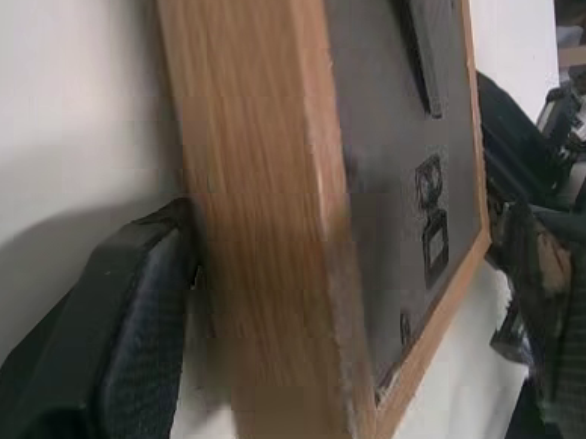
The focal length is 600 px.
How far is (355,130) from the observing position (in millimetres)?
98

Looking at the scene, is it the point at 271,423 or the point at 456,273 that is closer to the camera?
the point at 271,423

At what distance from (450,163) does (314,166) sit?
8.6 centimetres

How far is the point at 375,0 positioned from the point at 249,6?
0.123ft

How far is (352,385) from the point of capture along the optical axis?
0.091m

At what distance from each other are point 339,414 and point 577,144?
0.615ft

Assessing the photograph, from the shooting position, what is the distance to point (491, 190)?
0.218m

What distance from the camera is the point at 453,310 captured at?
15.8 cm

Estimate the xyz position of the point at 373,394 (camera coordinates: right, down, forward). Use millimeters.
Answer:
(13, 28, 99)

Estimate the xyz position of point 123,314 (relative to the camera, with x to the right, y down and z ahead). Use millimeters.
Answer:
(-19, 11, 69)

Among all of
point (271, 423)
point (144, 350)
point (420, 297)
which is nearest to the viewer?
point (144, 350)

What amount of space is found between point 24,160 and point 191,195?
25 millimetres

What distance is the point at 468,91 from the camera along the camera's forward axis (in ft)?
0.593

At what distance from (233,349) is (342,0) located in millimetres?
60

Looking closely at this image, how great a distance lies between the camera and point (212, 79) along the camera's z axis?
87 mm

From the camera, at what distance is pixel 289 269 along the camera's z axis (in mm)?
89

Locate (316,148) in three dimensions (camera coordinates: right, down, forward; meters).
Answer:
(0.003, -0.010, 0.083)

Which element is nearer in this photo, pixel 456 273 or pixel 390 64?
pixel 390 64

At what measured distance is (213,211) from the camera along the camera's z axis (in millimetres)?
93

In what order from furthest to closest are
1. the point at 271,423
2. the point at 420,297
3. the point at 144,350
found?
the point at 420,297 → the point at 271,423 → the point at 144,350

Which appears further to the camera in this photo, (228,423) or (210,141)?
(228,423)

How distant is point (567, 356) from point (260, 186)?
0.049 metres

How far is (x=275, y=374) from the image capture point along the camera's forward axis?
0.096 m
